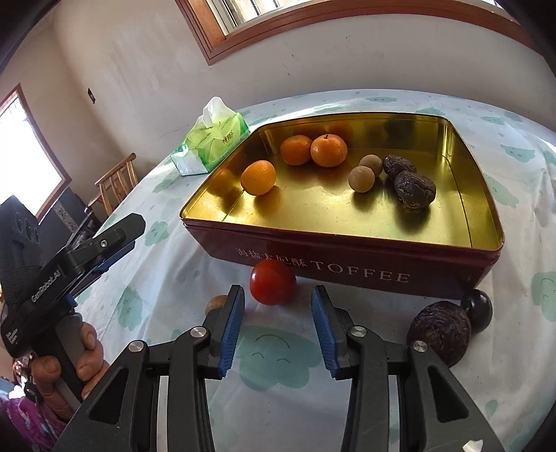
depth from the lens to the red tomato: 5 inches
